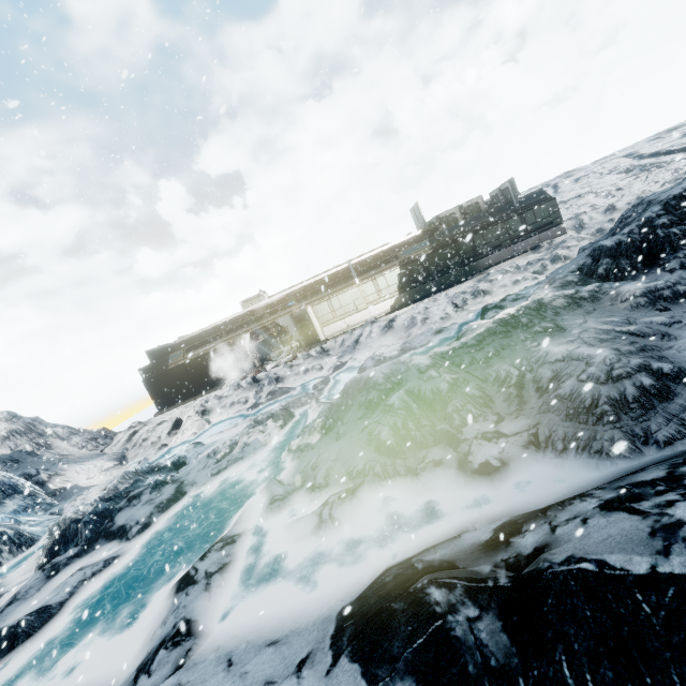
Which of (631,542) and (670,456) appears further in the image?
(670,456)

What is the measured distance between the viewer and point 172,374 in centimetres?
2612

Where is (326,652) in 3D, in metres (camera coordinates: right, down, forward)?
(-0.20, 3.77, 4.18)

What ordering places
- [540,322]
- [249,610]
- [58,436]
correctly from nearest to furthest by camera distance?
[249,610], [540,322], [58,436]

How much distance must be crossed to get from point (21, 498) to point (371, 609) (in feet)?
66.2

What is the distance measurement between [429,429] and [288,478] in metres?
4.22

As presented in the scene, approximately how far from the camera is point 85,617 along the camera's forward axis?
309 inches

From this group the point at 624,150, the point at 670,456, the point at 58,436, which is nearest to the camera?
the point at 670,456

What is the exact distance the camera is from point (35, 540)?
43.1 feet

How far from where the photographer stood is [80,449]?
862 inches

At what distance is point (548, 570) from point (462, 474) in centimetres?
326

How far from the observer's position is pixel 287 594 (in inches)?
232

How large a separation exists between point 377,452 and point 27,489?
63.4ft

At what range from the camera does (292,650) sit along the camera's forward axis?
453 cm

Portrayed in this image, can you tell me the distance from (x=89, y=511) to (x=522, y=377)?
13.8 metres

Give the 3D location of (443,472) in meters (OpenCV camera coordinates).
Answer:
(2.01, 2.59, 6.88)

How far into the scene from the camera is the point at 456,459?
693 centimetres

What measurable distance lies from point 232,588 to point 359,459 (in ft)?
11.8

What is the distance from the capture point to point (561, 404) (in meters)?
6.64

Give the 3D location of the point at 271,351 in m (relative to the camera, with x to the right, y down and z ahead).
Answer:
(-7.10, 0.80, 34.16)

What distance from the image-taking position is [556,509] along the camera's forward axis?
14.1 ft

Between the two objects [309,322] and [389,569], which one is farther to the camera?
[309,322]

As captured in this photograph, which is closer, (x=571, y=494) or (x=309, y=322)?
(x=571, y=494)
